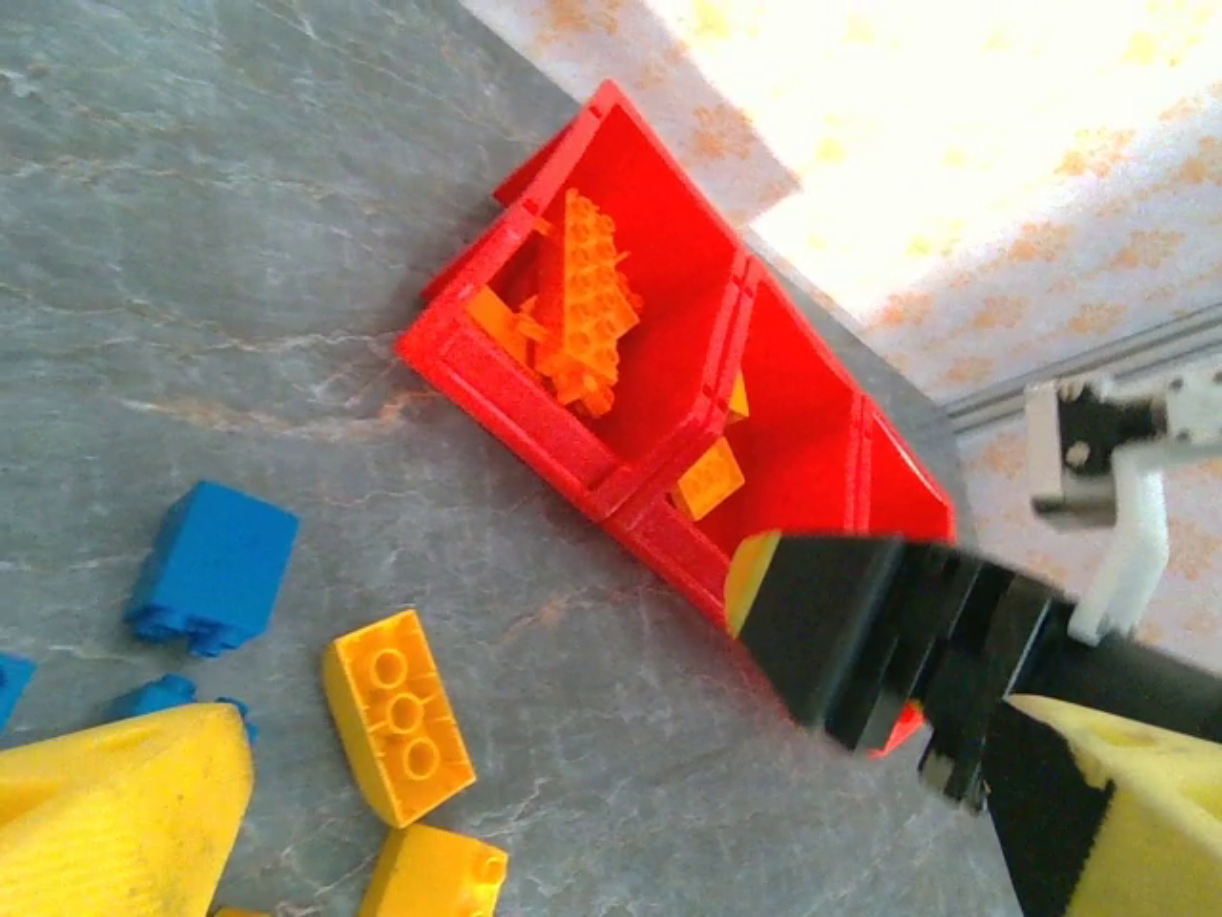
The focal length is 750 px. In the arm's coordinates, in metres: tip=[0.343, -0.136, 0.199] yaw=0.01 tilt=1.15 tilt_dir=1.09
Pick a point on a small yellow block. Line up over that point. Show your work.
Small yellow block: at (384, 688)
Spot straight below the gripper: (137, 801)
Error right in the picture ≈ 0.061 m
Error up in the picture ≈ 0.036 m
Picture right, in the arm's axes = (cos(yaw), sin(yaw)) = (cos(0.01), sin(0.01)) = (1.000, 0.010)
Picture up, in the arm's axes = (-sin(yaw), cos(yaw)) = (-0.010, 1.000)
Move = error right · picture right + error up · picture up = 0.061 · (1.000, 0.010) + 0.036 · (-0.010, 1.000) = (0.061, 0.037) m
Goal = tip + move = (0.343, -0.136) + (0.061, 0.037) = (0.404, -0.099) m
Distance to move = √(0.061² + 0.037²) = 0.071 m
Lined up to begin with (within 0.02 m)? 0.071 ≥ 0.02, so no
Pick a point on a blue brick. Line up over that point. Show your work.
Blue brick: at (214, 568)
Spot straight below the gripper: (137, 801)
Error right in the picture ≈ -0.004 m
Error up in the picture ≈ 0.060 m
Picture right, in the arm's axes = (cos(yaw), sin(yaw)) = (cos(0.01), sin(0.01)) = (1.000, 0.010)
Picture up, in the arm's axes = (-sin(yaw), cos(yaw)) = (-0.010, 1.000)
Move = error right · picture right + error up · picture up = -0.004 · (1.000, 0.010) + 0.060 · (-0.010, 1.000) = (-0.005, 0.060) m
Goal = tip + move = (0.343, -0.136) + (-0.005, 0.060) = (0.338, -0.076) m
Distance to move = √((-0.005)² + 0.060²) = 0.060 m
Lined up to begin with (within 0.02 m)? 0.060 ≥ 0.02, so no
